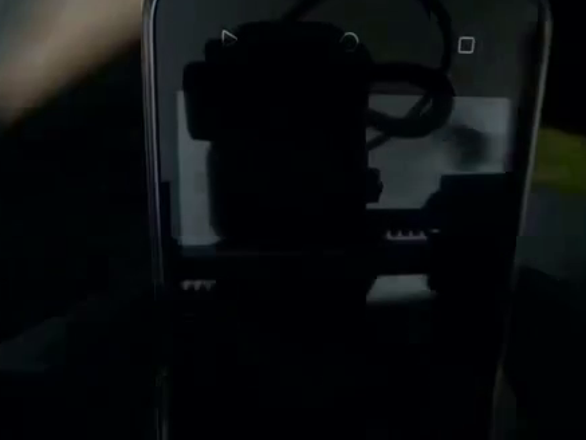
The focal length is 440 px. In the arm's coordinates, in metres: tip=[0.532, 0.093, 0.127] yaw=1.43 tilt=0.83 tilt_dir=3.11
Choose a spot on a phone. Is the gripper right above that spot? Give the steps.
Phone: at (347, 226)
Spot straight below the gripper: (324, 274)
Gap right in the picture ≈ 0.005 m
Gap up in the picture ≈ 0.002 m
Picture right, in the arm's axes = (cos(yaw), sin(yaw)) = (cos(1.43), sin(1.43)) = (0.140, 0.990)
Picture up, in the arm's axes = (-sin(yaw), cos(yaw)) = (-0.990, 0.140)
Move = gap right * picture right + gap up * picture up = 0.005 * (0.140, 0.990) + 0.002 * (-0.990, 0.140) = (-0.001, 0.005) m
Goal = tip + move = (0.532, 0.093) + (-0.001, 0.005) = (0.531, 0.098) m
Distance to move = sqrt((-0.001)^2 + 0.005^2) = 0.005 m
Lined up (within 0.02 m)? 0.005 < 0.02, so yes
